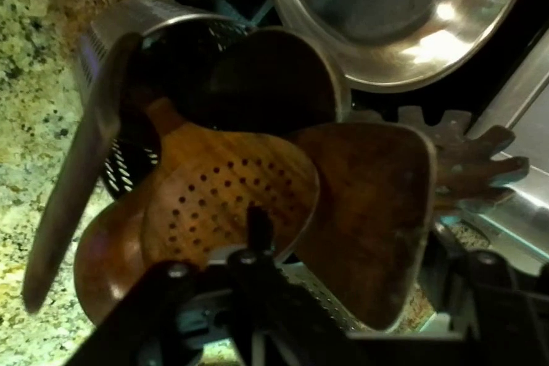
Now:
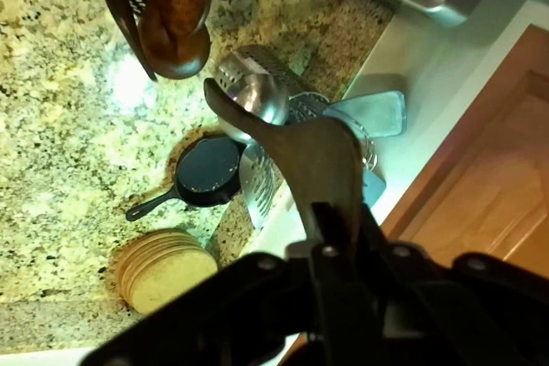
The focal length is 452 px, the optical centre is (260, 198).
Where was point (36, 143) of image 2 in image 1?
out of view
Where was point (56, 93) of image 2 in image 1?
out of view
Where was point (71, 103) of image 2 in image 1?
[3, 317]
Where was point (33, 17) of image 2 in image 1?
out of view
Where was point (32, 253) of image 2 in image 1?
out of view
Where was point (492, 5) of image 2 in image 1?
out of view
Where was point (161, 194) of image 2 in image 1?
out of view
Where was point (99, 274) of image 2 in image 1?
out of view
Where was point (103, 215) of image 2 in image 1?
out of view
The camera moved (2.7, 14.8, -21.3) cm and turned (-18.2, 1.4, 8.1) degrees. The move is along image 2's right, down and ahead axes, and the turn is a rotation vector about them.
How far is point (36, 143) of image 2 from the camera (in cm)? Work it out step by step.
Same point in image 1: out of view, so can't triangulate
Depth by eye ~ 67.9 cm
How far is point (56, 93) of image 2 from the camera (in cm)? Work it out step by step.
Same point in image 1: out of view, so can't triangulate
Depth by eye ~ 64.8 cm
